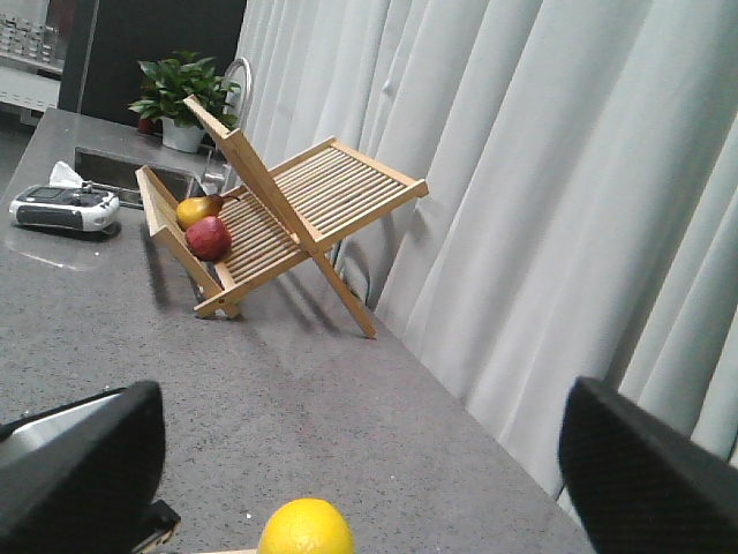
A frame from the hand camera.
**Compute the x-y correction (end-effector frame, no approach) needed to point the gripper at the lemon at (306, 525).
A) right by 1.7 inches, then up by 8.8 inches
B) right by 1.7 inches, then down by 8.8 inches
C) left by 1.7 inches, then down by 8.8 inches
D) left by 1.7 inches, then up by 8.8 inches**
C

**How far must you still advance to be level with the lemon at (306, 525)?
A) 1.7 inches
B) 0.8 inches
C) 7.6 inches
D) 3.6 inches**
C

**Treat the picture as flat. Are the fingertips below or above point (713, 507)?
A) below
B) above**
B

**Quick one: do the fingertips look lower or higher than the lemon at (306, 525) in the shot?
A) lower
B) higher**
B

